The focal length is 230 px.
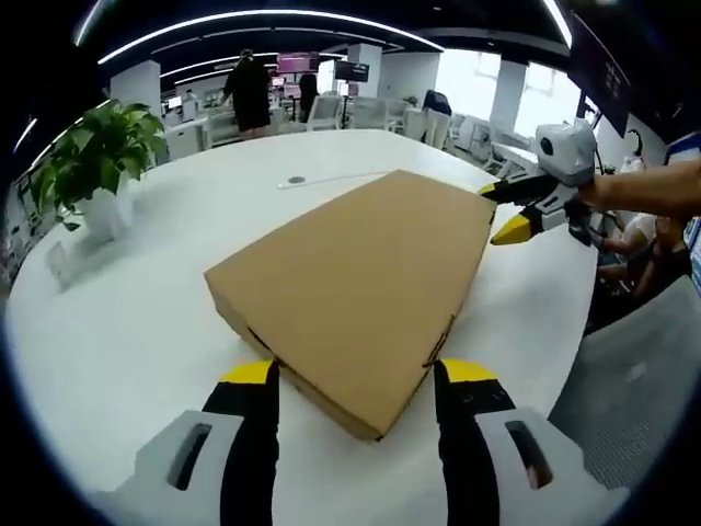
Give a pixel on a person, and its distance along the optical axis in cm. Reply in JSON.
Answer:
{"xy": [250, 93], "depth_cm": 187.6}

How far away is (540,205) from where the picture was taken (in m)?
0.205

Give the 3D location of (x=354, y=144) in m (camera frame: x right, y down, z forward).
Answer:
(-0.016, -0.434, 0.784)

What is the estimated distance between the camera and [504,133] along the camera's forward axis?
3529mm

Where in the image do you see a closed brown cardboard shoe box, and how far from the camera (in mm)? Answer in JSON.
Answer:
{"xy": [356, 279], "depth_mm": 145}

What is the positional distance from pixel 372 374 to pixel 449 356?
0.470ft

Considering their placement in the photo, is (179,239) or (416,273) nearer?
(416,273)

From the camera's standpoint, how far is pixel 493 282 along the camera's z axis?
291 millimetres

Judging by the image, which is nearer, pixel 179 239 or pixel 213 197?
pixel 179 239

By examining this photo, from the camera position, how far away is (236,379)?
8.4cm

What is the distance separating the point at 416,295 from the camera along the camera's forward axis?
137 millimetres

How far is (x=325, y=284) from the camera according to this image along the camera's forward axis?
0.141 metres

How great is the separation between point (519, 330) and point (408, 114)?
163.12 inches

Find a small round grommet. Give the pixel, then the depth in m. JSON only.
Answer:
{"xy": [296, 180], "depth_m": 0.489}

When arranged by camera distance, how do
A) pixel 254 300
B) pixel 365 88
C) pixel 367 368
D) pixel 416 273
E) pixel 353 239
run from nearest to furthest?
pixel 367 368
pixel 254 300
pixel 416 273
pixel 353 239
pixel 365 88

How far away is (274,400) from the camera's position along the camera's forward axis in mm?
86

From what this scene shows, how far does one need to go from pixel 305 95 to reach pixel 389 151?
2212mm

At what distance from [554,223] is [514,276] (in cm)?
13.1

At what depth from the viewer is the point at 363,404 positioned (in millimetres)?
87

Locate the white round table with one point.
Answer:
[131, 339]

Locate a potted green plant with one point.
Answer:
[94,164]

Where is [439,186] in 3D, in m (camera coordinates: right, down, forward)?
(0.104, -0.095, 0.275)
